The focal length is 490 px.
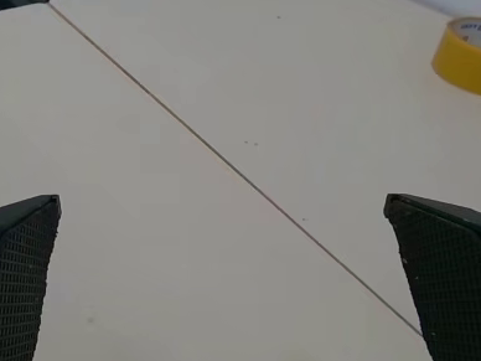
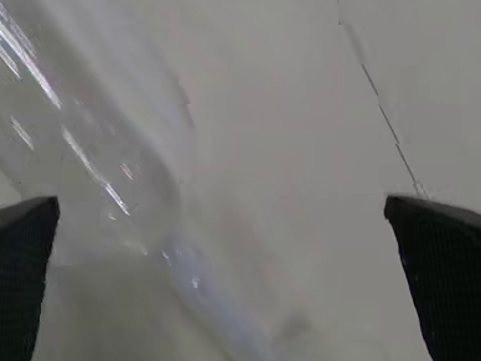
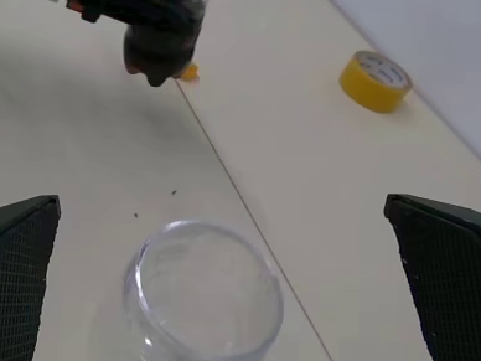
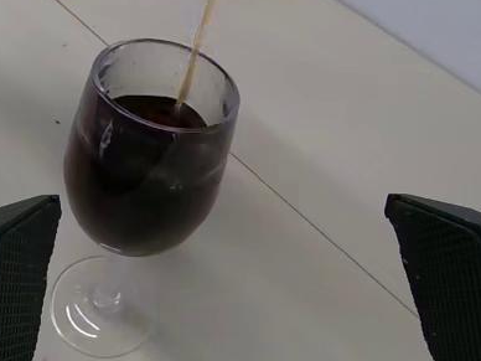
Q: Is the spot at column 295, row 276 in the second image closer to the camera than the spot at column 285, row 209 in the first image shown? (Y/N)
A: Y
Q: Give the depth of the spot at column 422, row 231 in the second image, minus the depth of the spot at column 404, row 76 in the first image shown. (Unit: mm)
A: -384
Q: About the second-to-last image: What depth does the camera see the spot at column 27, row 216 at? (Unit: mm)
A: 82
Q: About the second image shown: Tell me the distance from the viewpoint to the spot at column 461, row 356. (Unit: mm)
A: 82
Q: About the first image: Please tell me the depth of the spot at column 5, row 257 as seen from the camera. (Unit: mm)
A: 72
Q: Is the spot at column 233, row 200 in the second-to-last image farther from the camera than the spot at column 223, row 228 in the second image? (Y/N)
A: Y
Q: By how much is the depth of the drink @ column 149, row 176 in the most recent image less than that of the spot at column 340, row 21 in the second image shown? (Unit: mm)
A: 68
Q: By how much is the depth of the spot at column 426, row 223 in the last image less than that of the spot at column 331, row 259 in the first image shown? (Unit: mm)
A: 203
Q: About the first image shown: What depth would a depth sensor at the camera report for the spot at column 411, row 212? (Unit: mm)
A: 101
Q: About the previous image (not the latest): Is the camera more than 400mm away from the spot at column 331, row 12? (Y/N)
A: Y
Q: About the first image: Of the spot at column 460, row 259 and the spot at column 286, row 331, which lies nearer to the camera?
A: spot at column 460, row 259
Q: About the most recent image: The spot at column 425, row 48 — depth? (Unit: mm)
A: 697
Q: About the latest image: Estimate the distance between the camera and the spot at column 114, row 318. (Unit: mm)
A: 295
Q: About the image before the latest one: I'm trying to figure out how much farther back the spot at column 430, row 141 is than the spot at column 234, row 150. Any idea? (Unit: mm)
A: 175
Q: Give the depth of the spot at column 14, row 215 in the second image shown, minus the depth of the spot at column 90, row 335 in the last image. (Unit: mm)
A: -205
